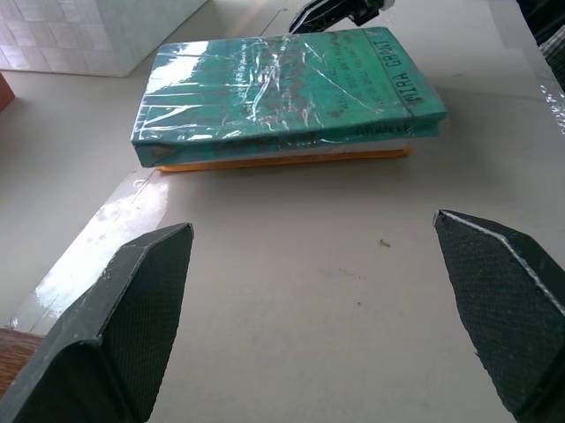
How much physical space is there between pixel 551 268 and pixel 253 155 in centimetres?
20.8

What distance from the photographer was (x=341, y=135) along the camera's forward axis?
0.805 ft

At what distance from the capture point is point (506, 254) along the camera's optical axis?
7.0cm

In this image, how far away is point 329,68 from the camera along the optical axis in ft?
0.935

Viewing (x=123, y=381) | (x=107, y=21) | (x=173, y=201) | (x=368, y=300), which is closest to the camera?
(x=123, y=381)

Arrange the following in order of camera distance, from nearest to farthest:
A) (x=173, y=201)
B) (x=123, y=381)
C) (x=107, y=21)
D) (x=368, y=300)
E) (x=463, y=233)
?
1. (x=123, y=381)
2. (x=463, y=233)
3. (x=368, y=300)
4. (x=173, y=201)
5. (x=107, y=21)

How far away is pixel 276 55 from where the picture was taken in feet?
0.988

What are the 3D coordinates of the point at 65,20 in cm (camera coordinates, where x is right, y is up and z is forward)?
(-23.7, 21.1, 37.5)

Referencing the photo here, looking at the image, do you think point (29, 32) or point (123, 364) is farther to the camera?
point (29, 32)

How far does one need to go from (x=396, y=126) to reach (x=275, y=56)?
128mm

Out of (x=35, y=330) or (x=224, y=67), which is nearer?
(x=35, y=330)

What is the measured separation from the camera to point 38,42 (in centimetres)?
40.1

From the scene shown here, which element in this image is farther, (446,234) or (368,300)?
(368,300)

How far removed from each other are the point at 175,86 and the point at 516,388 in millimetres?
289

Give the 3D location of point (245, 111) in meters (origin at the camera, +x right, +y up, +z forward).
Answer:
(-0.027, 0.075, 0.258)

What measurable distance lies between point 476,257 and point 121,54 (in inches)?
17.49

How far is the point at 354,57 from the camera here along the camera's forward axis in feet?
0.960

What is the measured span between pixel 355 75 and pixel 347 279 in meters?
0.166

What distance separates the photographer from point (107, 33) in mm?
378

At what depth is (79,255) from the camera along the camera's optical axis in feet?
0.771

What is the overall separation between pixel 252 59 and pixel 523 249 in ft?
0.925

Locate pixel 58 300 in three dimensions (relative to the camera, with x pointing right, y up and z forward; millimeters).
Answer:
(-137, -54, 211)

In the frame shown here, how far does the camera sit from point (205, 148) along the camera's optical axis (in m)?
0.246
